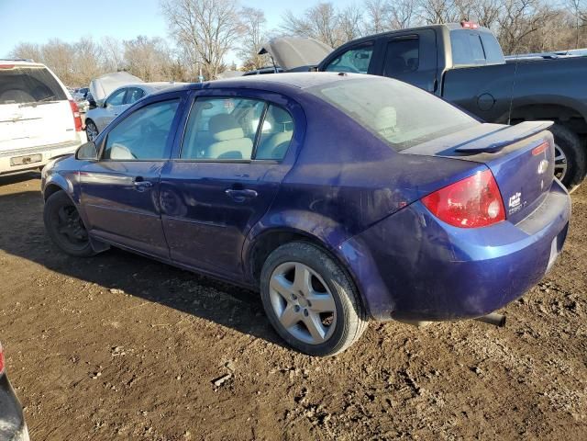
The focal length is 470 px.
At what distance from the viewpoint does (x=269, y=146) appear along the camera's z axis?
281 cm

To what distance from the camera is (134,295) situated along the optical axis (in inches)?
146

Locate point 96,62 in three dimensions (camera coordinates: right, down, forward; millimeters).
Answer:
(-26835, -21580, 63469)

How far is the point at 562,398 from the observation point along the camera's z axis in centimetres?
229

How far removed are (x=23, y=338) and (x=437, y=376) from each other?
273 centimetres

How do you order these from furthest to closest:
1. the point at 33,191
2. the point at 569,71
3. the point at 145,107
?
1. the point at 33,191
2. the point at 569,71
3. the point at 145,107

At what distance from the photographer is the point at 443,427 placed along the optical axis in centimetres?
218

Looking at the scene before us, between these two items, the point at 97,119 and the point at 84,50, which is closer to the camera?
the point at 97,119

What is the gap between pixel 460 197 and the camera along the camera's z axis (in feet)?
6.97

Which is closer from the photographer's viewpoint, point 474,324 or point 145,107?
point 474,324

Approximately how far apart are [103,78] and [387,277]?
68.8ft

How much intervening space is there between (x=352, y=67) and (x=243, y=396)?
5.24 m

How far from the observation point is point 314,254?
8.32 feet

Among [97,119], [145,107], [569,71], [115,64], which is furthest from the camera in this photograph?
[115,64]

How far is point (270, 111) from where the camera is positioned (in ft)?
9.37

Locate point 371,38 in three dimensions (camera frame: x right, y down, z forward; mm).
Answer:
(1051, -2468, 6309)

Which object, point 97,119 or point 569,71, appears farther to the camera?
point 97,119

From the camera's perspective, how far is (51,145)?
714 centimetres

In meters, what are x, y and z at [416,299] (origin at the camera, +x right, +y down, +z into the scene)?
(0.61, 0.39, 2.31)

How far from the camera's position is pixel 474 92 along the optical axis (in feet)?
17.1

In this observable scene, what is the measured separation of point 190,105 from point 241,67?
157 feet

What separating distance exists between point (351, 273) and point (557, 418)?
116cm

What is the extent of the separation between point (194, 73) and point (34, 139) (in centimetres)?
4375
